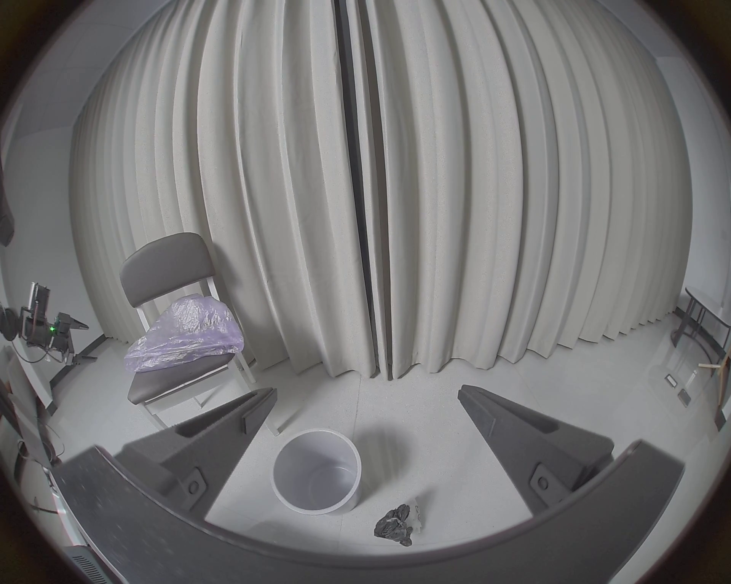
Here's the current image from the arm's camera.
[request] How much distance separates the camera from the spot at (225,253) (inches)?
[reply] 29.1 in
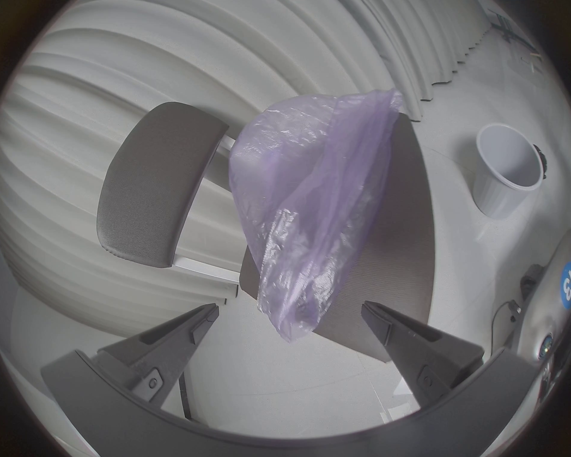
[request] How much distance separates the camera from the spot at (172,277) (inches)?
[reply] 32.3 in
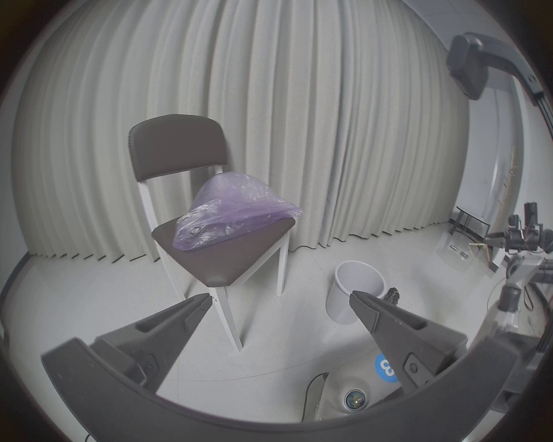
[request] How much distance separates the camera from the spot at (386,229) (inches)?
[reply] 53.4 in
